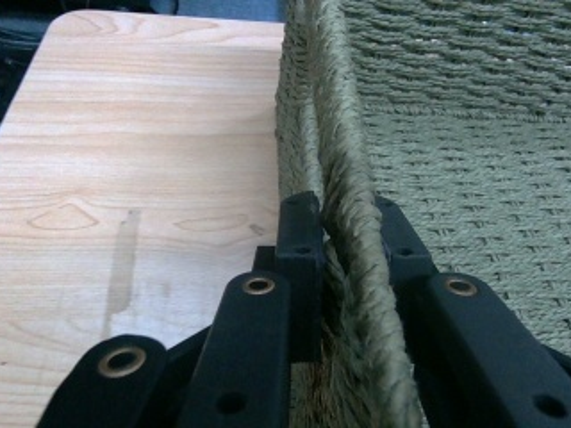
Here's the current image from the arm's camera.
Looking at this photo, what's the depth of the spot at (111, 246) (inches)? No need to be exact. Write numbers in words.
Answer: Seven inches
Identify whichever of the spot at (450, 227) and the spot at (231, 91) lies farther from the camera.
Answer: The spot at (231, 91)
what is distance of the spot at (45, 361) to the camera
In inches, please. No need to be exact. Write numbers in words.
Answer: Six inches
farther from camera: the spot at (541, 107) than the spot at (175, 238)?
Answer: Yes
